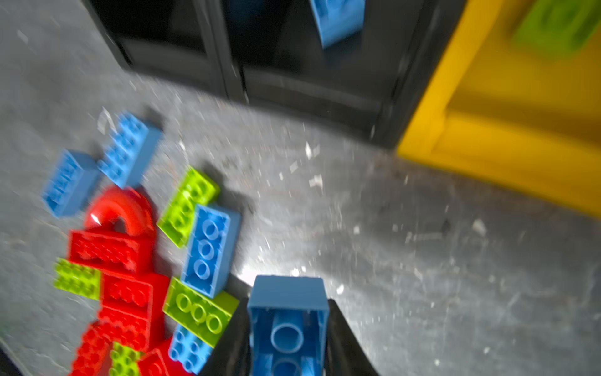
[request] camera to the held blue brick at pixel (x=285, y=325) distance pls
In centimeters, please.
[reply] Approx. 7.5 cm.
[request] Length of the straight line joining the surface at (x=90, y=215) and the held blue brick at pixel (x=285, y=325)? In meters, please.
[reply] Approx. 0.260 m.
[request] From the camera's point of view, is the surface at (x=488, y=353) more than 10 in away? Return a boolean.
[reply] False
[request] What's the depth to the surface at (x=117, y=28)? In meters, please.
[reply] Approx. 0.174 m.
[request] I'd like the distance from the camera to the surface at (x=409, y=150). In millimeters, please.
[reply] Approx. 121 mm.
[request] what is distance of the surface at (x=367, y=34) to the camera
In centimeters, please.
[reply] Approx. 15.7 cm.
